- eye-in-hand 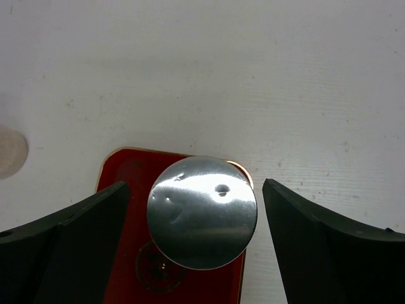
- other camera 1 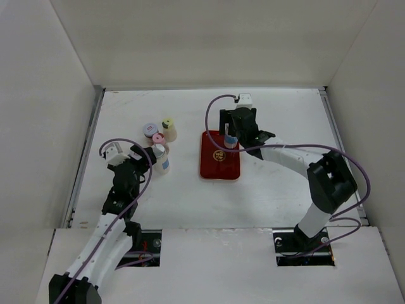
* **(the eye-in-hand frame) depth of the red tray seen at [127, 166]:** 11.4 inches
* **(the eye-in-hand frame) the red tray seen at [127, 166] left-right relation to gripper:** left
